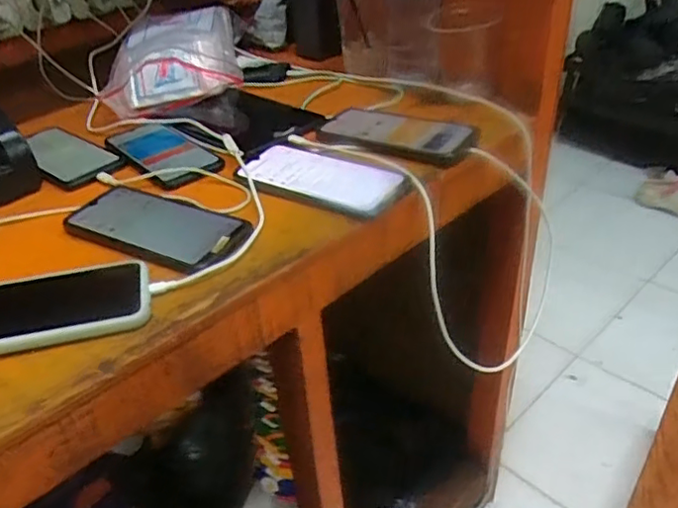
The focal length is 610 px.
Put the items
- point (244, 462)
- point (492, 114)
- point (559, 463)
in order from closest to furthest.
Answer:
point (492, 114) → point (244, 462) → point (559, 463)

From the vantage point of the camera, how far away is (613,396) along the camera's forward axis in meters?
1.465

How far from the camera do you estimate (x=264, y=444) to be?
1.009m

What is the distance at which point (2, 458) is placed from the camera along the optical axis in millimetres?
375

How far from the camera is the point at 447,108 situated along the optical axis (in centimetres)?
72.0

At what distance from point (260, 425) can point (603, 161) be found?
165.2cm

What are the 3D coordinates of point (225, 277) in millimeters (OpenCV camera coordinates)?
(-95, 19, 497)

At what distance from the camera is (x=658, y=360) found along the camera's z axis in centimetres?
155.7

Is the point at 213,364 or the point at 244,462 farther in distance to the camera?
the point at 244,462

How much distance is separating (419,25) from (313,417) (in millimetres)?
474

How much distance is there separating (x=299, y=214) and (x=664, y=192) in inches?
71.87

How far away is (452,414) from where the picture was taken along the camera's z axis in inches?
48.03

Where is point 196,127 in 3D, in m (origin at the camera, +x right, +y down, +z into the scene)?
(-0.171, -0.150, 0.722)

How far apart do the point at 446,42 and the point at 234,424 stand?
76.8 centimetres

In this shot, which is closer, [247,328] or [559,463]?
[247,328]

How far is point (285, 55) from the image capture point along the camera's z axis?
96.8cm

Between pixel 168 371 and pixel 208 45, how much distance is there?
0.528 metres

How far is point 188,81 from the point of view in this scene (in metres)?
0.804

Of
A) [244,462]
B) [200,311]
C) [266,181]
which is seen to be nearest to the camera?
[200,311]

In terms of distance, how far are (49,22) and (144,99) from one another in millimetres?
349

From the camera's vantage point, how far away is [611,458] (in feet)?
4.347

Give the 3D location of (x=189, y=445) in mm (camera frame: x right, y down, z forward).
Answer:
(-277, 354, 1100)

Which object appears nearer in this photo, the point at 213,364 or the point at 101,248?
the point at 213,364
